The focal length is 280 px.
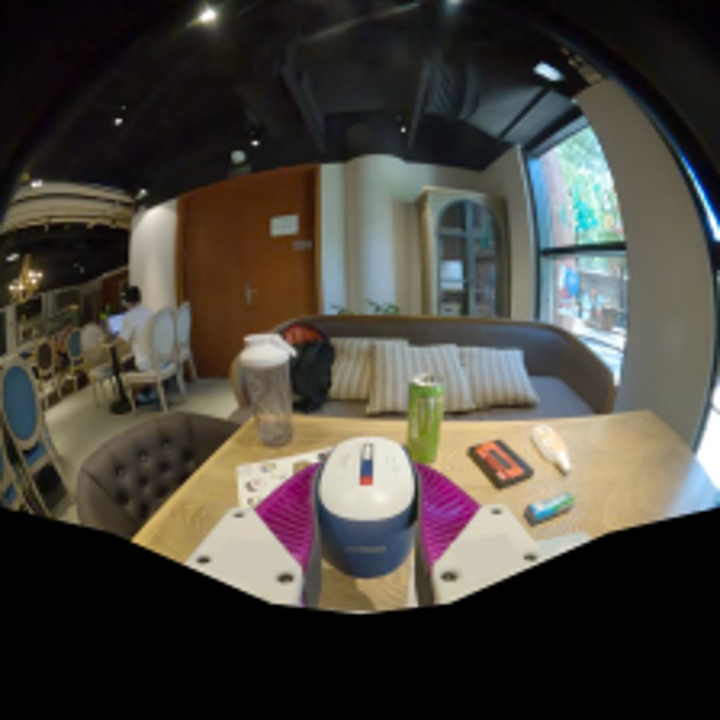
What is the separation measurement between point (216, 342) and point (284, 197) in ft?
6.318

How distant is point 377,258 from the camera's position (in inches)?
107.80

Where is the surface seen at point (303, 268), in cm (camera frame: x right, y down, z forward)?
(-63.5, -101.8, 299.1)

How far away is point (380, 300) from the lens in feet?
9.349

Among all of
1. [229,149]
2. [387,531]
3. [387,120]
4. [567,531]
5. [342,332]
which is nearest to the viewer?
[387,531]

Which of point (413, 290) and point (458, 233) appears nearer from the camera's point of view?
point (458, 233)

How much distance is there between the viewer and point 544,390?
1.155 meters

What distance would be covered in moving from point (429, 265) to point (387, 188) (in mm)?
1010

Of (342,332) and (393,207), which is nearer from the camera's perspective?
(342,332)

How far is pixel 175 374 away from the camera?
261.0 cm

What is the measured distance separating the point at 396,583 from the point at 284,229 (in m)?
3.284

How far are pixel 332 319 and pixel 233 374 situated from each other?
67.1 cm

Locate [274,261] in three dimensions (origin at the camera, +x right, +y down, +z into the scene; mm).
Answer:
(-975, -1109, 2967)

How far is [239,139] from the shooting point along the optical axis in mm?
2143

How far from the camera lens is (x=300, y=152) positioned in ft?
8.272

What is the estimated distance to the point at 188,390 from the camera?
110.44 inches

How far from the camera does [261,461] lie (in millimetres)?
484

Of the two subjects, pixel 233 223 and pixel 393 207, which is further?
pixel 233 223

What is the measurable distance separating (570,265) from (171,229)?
4.372 meters

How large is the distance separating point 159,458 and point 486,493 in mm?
842

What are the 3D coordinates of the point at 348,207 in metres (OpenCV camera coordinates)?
(-0.129, -1.656, 2.748)

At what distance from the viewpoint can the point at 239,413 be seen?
118.6 cm

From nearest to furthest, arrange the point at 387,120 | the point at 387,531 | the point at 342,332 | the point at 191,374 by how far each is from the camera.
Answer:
the point at 387,531
the point at 342,332
the point at 387,120
the point at 191,374
